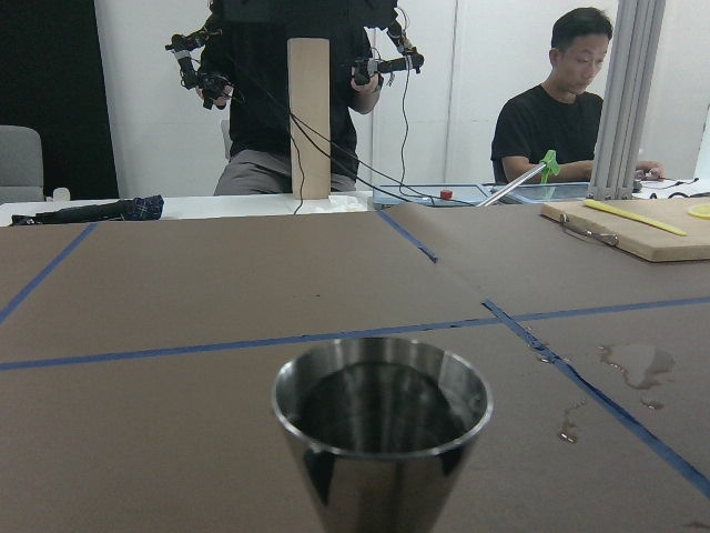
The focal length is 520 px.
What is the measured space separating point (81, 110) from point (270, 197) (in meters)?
1.308

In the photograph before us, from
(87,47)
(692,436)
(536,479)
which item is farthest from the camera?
(87,47)

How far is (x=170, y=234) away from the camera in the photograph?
0.658m

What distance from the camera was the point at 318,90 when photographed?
129.1 cm

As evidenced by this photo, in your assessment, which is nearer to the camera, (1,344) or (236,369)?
(236,369)

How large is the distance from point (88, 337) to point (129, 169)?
2.242 meters

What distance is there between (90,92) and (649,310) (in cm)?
233.5

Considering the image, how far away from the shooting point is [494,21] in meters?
2.622

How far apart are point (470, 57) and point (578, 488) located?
2726mm

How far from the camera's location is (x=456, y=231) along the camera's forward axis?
2.230 feet

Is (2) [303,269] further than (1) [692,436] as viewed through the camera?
Yes

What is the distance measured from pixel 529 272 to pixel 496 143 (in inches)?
60.99

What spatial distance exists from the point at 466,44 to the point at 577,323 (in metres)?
2.531

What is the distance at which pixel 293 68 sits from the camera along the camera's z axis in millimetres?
1260

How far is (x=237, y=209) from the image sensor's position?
1252mm

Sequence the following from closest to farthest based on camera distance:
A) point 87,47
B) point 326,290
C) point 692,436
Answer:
point 692,436 < point 326,290 < point 87,47

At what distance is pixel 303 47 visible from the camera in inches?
49.15

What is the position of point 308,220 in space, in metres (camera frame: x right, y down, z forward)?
(-0.066, -0.069, 0.729)

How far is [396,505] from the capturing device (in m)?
0.102

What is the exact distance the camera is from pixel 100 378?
0.336 m

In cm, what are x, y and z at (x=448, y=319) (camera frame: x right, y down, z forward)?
(7.7, 4.1, 42.5)

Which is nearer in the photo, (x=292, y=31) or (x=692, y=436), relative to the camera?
(x=692, y=436)

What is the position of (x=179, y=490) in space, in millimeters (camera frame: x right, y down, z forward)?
(-84, 105, 244)
